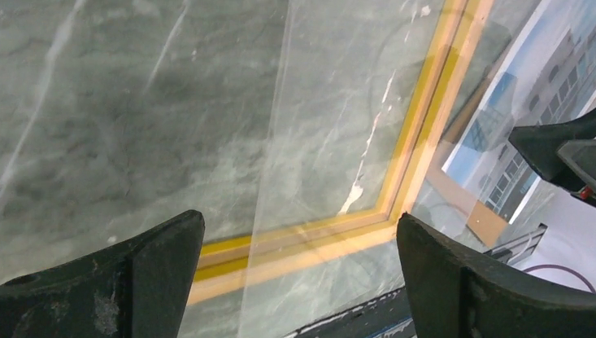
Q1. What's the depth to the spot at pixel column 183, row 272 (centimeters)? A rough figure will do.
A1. 13

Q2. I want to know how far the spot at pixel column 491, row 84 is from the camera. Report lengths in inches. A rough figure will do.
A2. 11

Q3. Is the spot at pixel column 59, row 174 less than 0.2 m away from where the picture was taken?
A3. Yes.

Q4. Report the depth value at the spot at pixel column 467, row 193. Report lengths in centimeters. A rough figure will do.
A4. 36

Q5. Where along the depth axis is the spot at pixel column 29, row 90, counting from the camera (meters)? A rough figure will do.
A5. 0.12

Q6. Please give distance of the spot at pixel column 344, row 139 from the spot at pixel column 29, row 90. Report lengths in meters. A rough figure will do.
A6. 0.15

